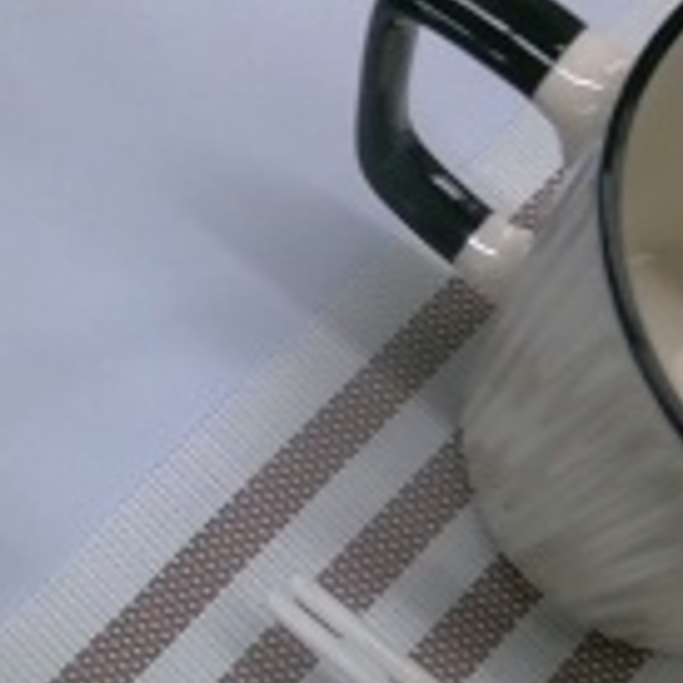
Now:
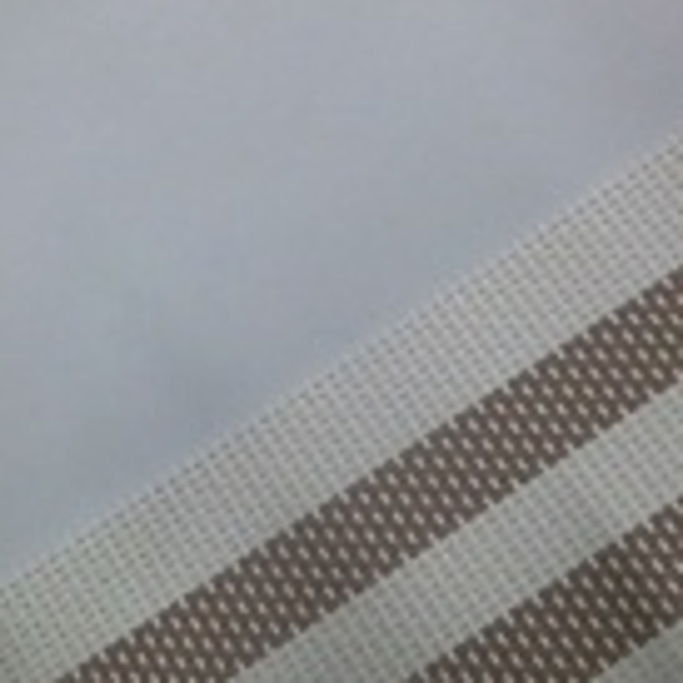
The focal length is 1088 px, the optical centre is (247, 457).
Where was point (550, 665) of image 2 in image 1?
out of view
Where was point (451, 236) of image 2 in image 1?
out of view
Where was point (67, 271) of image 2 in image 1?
out of view
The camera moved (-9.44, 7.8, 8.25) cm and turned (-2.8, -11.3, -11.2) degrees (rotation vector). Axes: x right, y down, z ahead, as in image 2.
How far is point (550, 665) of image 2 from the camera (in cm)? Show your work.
Same point in image 1: out of view, so can't triangulate
Depth: about 12.5 cm
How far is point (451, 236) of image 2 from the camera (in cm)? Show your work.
Same point in image 1: out of view, so can't triangulate
Depth: about 13.8 cm
